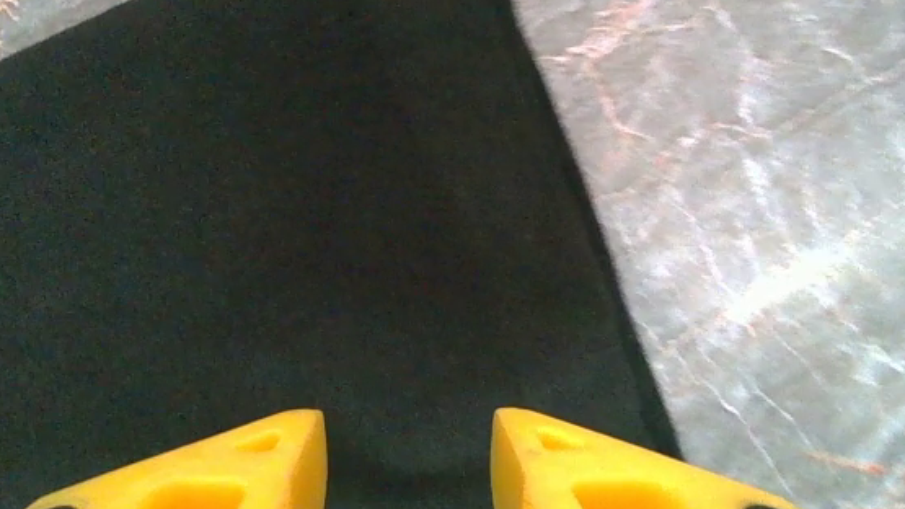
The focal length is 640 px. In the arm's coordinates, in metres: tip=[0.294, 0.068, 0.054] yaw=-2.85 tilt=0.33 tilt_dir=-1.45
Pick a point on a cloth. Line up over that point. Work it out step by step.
Cloth: pixel (279, 186)
Where the gripper would land: (398, 343)
Offset right in the image ≈ -0.023 m
Offset up in the image ≈ 0.033 m
Image right, in the arm's axes = (cos(yaw), sin(yaw)) = (cos(-2.85), sin(-2.85)) = (-0.958, -0.287)
Image up, in the arm's axes = (-sin(yaw), cos(yaw)) = (0.287, -0.958)
Move = offset right × image right + offset up × image up = -0.023 × (-0.958, -0.287) + 0.033 × (0.287, -0.958) = (0.032, -0.025) m
Goal = tip + move = (0.294, 0.068) + (0.032, -0.025) = (0.326, 0.043) m
Distance to move = √(0.032² + (-0.025)²) = 0.041 m
Already lined up (within 0.02 m)? 0.041 ≥ 0.02, so no
